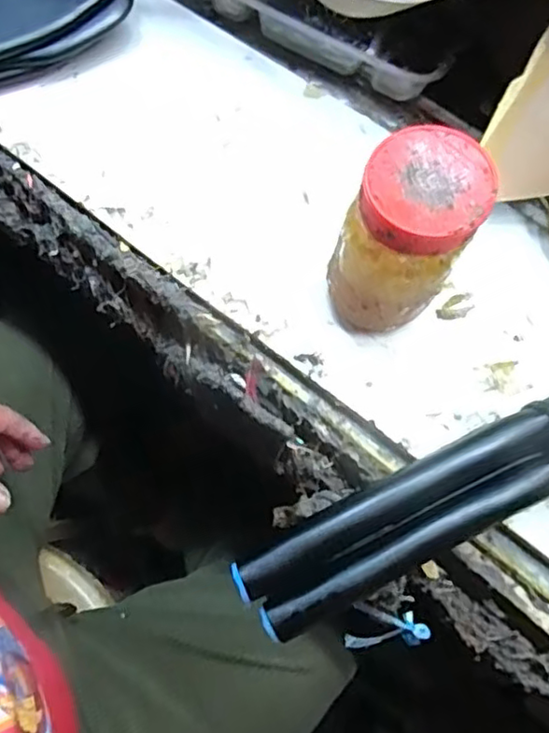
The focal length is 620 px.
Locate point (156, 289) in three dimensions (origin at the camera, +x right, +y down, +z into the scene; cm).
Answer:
(-8.5, -5.6, 43.0)

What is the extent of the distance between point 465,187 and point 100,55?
324 millimetres

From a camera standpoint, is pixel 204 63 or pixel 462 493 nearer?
pixel 462 493

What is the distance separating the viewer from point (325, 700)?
1.732ft

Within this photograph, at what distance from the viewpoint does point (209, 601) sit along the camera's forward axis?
1.802ft

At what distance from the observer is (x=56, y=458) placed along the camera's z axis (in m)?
0.61

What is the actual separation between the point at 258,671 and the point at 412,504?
0.23m

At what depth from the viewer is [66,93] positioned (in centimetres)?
47.4

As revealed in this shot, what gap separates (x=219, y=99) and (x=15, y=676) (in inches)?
16.89

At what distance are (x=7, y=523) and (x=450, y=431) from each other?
398 millimetres

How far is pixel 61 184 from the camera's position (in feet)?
1.46

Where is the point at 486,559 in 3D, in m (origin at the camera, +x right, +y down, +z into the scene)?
(0.125, 0.114, 0.397)

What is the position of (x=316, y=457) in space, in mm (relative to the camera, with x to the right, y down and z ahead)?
(25, 59, 429)

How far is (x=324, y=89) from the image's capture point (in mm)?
506

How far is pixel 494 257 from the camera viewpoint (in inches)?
17.70

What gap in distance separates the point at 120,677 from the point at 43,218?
364mm

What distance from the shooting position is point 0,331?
61.7 centimetres

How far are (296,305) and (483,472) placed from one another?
15.4cm

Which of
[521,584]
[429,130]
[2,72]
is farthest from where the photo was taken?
[2,72]

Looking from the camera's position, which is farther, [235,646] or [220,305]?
[235,646]

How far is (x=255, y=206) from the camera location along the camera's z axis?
1.488ft

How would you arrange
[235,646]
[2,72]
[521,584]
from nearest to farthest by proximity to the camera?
[521,584], [2,72], [235,646]
